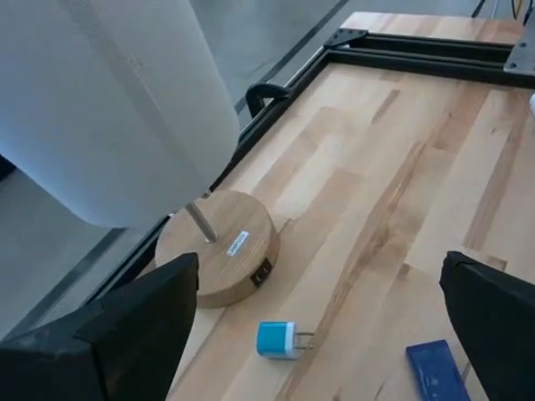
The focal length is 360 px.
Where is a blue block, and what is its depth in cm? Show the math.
Position in the image: (438, 380)
Edges: (416, 381), (456, 367)
Size in pixels = sqrt((456 - 416)**2 + (381 - 367)**2) = 42 px
Physical size ~ 3.4 cm
Distance from the camera = focal length * physical size / size in pixels = 360 * 3.4 / 42 = 29.1 cm
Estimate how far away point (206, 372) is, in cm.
35.1
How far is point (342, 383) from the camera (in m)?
0.316
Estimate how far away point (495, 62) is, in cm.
52.2
